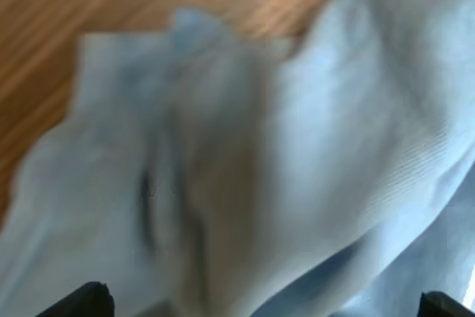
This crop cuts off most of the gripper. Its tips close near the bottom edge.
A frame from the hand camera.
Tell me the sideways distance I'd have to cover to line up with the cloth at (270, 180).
0.2 centimetres right.
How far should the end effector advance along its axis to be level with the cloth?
7.1 centimetres.
